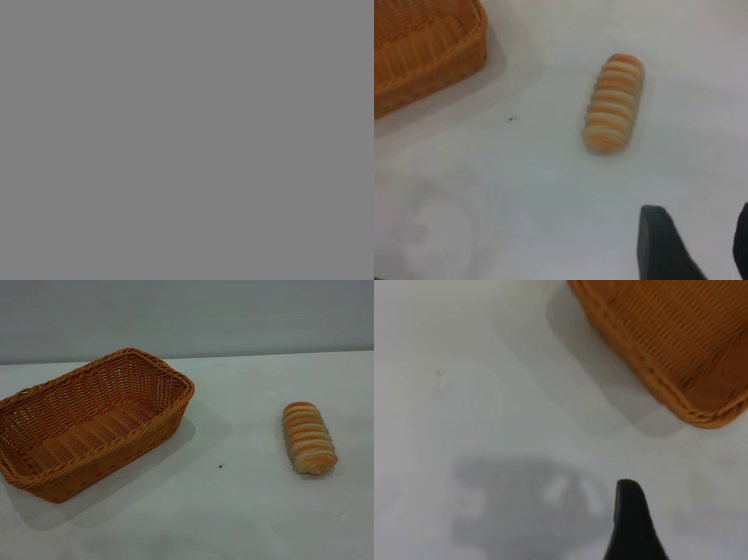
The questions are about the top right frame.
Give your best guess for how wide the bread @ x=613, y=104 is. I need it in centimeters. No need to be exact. 6 centimeters
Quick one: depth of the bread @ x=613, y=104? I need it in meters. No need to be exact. 0.45 meters
